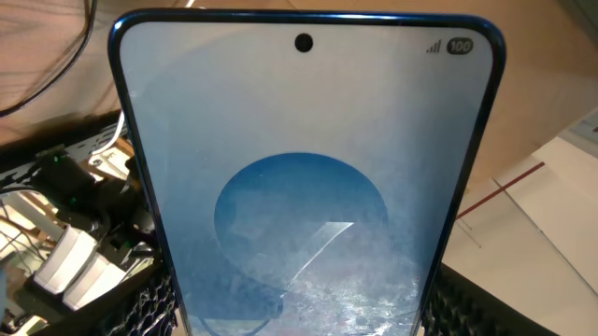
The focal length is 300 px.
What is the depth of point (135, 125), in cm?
6.7
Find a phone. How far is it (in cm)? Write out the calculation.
Pixel: (306, 113)
Opposite edges: (141, 172), (469, 172)
Size in the image = 469 - 141 = 328 px
True size ~ 7.6 cm
Distance from the camera = focal length * true size / size in the image = 300 * 7.6 / 328 = 7.0 cm
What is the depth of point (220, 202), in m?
0.074
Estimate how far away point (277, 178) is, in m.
0.071
